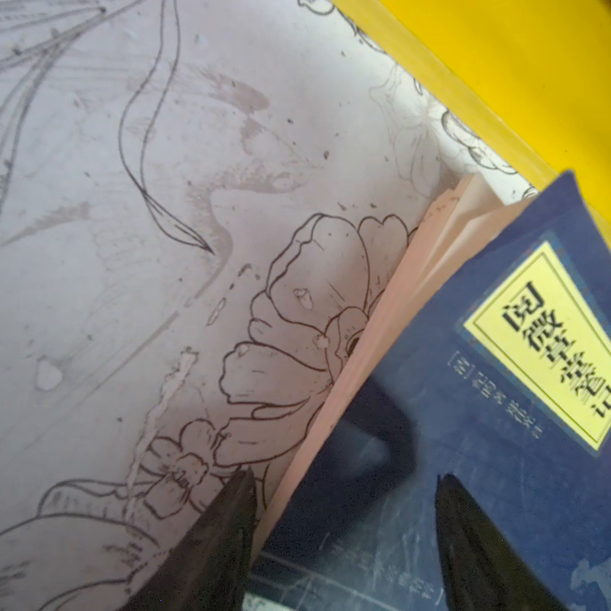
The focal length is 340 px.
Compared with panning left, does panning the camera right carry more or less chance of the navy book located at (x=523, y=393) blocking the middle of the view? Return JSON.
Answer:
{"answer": "more"}
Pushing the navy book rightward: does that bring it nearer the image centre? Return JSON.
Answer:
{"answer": "no"}
